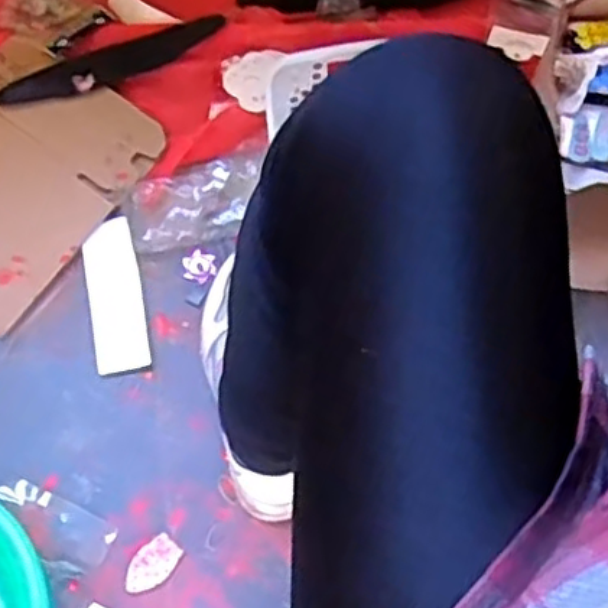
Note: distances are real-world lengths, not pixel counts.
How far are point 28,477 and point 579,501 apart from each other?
0.551 m

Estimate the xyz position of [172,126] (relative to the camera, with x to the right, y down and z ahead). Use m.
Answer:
(-0.137, -0.185, 0.888)

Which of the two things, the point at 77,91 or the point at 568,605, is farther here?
the point at 77,91

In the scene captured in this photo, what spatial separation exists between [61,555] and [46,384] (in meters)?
0.153

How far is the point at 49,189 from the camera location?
833mm

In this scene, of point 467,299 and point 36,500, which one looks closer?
point 467,299

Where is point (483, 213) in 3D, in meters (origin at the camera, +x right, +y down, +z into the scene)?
(0.075, -0.038, 0.364)

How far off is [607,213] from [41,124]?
1.767 ft

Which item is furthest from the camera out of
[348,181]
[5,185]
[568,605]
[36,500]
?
[5,185]

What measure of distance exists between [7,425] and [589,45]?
1.996 feet

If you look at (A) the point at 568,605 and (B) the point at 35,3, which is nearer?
(A) the point at 568,605

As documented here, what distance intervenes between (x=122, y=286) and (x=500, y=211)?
505 mm

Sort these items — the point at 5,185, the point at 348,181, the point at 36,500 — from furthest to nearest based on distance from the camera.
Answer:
the point at 5,185 → the point at 36,500 → the point at 348,181

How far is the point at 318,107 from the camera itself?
386mm

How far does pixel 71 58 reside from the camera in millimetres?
864

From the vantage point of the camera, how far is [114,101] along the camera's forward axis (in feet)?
2.831

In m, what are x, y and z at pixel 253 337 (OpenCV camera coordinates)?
(-0.029, 0.019, 0.492)

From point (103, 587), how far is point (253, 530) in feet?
0.450

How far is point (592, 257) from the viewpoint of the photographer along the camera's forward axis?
0.771 metres

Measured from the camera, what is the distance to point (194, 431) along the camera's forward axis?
0.776 m

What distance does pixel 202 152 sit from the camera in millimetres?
863

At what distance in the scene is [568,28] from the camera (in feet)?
2.477

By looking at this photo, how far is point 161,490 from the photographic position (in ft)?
2.498
